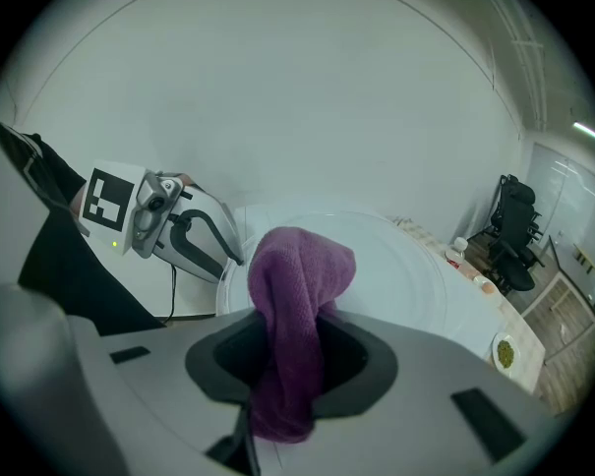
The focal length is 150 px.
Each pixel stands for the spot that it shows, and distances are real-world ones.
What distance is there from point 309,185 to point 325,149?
173 mm

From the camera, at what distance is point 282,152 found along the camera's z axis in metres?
0.56

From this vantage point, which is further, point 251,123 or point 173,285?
point 173,285

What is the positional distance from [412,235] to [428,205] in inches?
22.79

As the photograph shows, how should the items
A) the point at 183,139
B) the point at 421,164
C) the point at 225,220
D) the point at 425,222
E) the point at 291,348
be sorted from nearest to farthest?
the point at 291,348
the point at 225,220
the point at 183,139
the point at 421,164
the point at 425,222

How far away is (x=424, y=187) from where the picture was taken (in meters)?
0.82

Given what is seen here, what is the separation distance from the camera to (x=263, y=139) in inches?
20.21

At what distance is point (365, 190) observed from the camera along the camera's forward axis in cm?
73.5

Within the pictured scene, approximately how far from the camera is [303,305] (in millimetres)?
81

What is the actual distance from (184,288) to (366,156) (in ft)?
4.33

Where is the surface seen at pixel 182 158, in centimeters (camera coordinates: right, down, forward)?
(-46.8, -32.4, 46.7)

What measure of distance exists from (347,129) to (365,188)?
311mm

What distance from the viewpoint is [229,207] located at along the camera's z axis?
0.63 meters

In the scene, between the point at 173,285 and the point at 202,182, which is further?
the point at 173,285

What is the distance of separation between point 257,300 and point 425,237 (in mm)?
846

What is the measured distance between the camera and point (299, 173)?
24.46 inches

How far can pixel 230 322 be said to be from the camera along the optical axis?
0.241ft

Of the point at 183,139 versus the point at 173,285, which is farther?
the point at 173,285

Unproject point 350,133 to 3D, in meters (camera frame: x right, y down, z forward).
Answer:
(0.242, -0.468, 0.565)

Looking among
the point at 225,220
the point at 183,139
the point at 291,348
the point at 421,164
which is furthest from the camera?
the point at 421,164

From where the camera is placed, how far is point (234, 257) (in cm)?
17.6

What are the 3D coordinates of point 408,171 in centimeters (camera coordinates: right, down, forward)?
(66.9, -39.4, 73.2)

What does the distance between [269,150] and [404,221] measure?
780 millimetres
